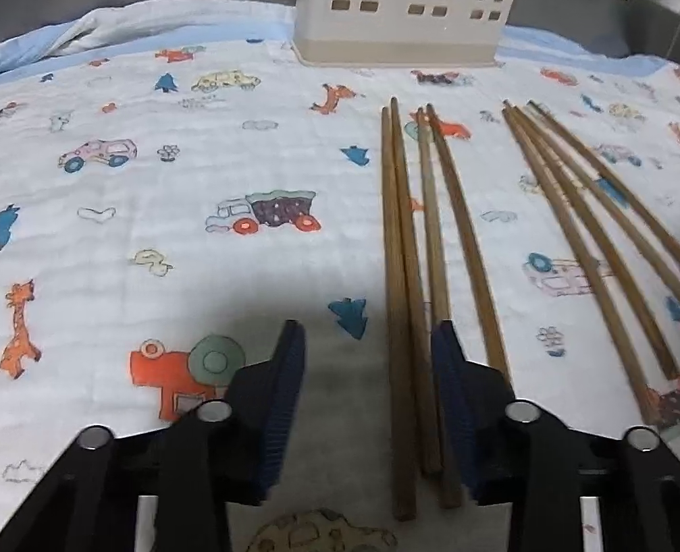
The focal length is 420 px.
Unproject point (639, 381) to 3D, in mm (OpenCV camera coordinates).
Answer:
(136, 54, 152)

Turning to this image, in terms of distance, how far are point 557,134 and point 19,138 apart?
400mm

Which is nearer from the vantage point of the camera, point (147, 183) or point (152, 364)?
point (152, 364)

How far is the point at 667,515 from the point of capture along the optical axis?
48 millimetres

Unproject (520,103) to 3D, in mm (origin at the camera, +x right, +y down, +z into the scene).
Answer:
(149, -140, 299)

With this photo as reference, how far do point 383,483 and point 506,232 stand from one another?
141mm

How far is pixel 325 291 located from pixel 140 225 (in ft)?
0.314

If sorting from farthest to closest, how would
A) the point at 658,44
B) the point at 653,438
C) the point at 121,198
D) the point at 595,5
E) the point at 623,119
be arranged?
the point at 658,44 → the point at 595,5 → the point at 623,119 → the point at 121,198 → the point at 653,438

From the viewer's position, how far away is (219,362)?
0.149m

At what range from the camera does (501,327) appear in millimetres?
170

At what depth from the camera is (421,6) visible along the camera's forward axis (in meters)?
0.273

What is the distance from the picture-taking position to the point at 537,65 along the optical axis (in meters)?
0.368

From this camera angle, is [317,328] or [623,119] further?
[623,119]

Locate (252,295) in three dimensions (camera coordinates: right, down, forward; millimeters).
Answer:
(-36, 9, 168)

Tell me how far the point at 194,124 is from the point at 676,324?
12.16 inches

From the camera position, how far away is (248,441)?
0.076 meters

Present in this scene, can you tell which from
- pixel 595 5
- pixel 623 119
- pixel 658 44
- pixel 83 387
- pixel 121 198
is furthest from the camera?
pixel 658 44

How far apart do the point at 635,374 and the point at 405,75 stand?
26.9cm

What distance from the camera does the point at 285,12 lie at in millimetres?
343

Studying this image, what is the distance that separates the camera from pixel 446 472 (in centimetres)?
13.1

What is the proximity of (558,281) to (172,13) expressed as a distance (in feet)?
1.256

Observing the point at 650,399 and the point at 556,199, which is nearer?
the point at 650,399

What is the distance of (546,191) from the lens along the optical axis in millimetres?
228
